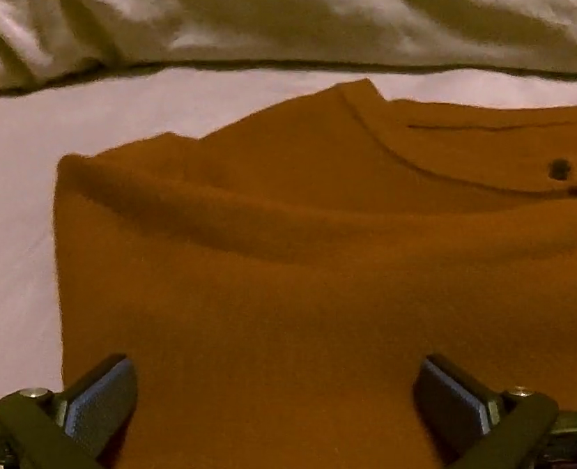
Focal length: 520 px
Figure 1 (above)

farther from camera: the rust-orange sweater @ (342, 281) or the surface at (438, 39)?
The surface at (438, 39), by depth.

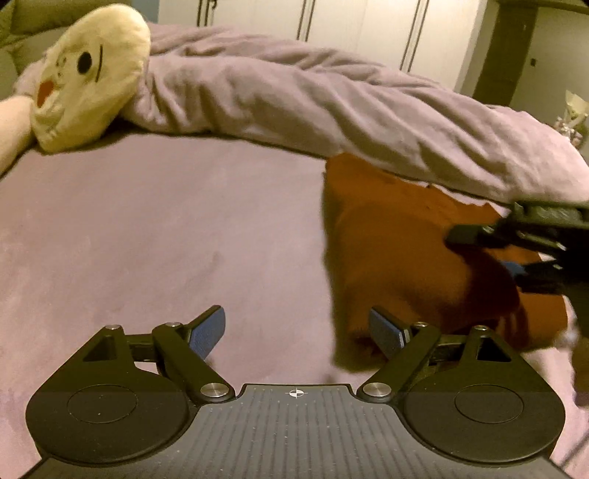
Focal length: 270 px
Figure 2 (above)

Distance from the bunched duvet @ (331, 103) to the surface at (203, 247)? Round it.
Just about 12 in.

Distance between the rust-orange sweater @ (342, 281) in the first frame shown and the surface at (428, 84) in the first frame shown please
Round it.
I get 7 in.

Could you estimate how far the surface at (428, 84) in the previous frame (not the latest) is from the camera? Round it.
The depth is 12 in.

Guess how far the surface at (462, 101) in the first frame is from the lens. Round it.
The camera is 12 in from the surface at (462, 101) in the first frame.

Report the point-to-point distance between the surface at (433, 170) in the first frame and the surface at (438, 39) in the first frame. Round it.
roughly 5 in

